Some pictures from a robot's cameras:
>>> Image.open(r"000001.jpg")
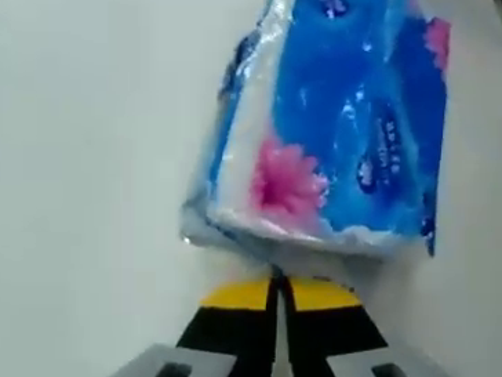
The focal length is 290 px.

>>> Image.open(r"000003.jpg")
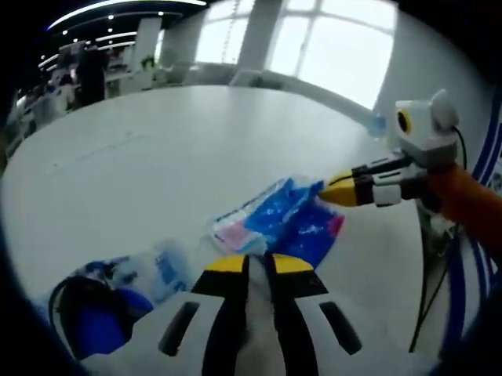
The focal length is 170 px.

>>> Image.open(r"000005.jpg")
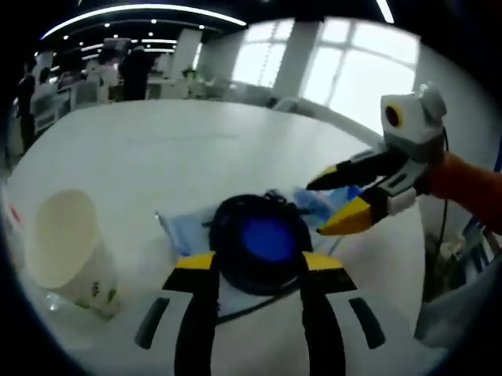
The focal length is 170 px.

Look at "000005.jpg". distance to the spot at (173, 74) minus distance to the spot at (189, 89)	136 centimeters
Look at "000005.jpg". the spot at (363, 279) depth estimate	15 centimeters
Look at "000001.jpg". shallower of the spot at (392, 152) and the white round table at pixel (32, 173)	The spot at (392, 152)
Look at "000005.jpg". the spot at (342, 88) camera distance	196 centimeters
